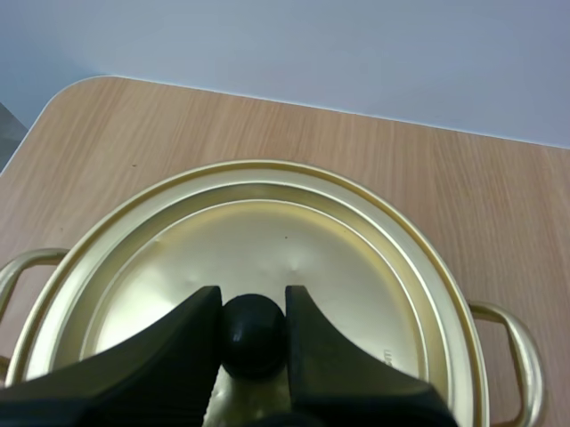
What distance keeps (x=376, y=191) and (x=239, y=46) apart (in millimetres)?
147

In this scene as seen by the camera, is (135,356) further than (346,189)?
No

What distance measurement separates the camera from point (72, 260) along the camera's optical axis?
0.149 meters

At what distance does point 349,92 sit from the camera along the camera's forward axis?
0.274 m

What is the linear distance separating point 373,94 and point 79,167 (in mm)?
232

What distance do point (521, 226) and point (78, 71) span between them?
0.381m

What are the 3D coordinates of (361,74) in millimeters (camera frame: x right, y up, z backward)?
(52, 103, -257)

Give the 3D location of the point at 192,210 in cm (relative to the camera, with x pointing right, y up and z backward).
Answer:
(-4.7, 0.1, -16.5)

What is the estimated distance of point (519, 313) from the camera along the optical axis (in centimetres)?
22.5

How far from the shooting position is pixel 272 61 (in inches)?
10.21

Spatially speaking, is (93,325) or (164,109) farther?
(164,109)

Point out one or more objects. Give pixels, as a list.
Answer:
- lid (268, 241)

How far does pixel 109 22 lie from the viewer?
0.249m

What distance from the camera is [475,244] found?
24.6 cm

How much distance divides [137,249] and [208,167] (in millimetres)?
51

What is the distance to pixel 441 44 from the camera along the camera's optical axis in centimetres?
22.6

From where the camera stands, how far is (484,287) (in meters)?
0.232

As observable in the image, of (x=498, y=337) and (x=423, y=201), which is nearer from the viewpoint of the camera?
(x=498, y=337)
